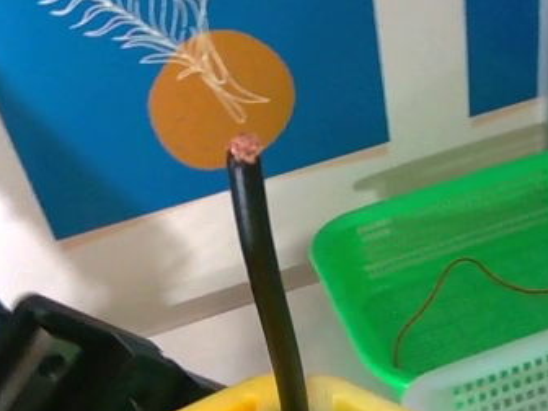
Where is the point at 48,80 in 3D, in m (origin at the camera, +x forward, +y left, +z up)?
(0.650, 0.229, 0.127)

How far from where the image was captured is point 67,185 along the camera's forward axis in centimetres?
71.3

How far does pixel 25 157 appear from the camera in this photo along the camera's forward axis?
685 mm

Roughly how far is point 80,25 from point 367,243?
1.267 feet

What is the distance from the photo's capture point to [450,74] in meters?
0.762

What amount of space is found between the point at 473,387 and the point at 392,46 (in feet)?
1.283

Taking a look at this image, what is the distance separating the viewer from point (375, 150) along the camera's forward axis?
0.792 m

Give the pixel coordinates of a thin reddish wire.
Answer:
(504,282)

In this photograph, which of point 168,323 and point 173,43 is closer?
point 173,43

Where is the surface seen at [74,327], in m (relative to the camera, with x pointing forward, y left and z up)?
(0.147, 0.045, -0.027)

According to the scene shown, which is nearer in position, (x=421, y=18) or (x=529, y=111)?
(x=421, y=18)

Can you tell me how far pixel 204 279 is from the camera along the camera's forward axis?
0.824 metres

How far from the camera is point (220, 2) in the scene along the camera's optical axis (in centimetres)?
65.3

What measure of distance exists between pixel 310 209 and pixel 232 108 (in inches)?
6.90

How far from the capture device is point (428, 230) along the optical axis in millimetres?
745

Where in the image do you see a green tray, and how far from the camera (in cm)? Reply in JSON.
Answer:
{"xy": [504, 222], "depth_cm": 76.3}

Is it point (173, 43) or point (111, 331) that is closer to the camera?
point (111, 331)

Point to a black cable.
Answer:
[265, 297]

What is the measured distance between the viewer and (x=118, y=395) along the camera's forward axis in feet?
0.494

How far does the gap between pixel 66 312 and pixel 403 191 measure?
2.363 feet
